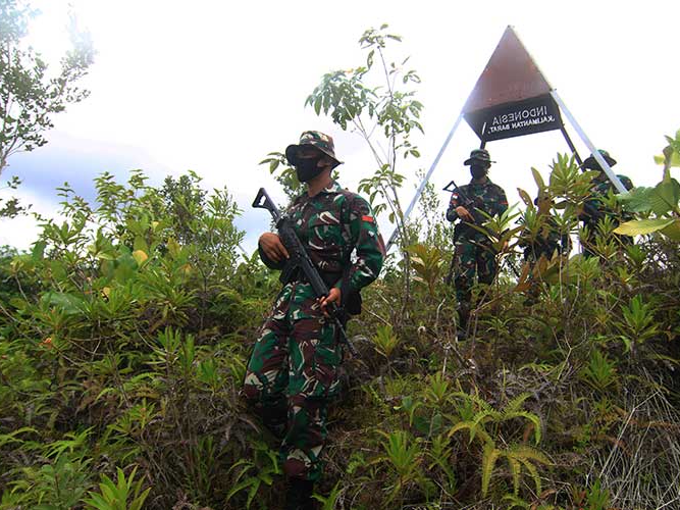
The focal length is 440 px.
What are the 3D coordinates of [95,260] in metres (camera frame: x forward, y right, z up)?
(3.25, -1.73, -0.04)

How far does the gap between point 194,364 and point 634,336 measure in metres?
2.45

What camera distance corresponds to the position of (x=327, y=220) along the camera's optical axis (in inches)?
105

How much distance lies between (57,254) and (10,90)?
8004 mm

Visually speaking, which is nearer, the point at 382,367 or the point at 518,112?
the point at 382,367

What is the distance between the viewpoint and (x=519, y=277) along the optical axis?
106 inches

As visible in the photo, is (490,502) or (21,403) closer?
(490,502)

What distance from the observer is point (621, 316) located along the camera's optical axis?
2586mm

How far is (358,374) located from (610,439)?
4.78 feet

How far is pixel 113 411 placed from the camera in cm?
255

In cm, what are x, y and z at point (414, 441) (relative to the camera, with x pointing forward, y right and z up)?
(219, 37, -92)

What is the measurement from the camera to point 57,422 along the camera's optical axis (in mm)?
2748

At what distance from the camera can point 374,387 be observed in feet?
9.07

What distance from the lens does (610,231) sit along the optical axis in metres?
2.96

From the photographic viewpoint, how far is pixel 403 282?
4.22 metres

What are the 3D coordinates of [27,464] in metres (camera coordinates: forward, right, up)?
(2.29, -1.56, -1.04)

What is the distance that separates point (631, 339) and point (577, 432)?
69cm

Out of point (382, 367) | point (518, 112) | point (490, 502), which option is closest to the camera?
point (490, 502)

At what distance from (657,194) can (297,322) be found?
2028mm

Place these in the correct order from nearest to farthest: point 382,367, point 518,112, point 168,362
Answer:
point 168,362, point 382,367, point 518,112

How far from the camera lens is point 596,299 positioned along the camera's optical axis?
271cm

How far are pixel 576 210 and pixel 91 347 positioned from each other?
3122 millimetres

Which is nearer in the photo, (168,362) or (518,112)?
(168,362)
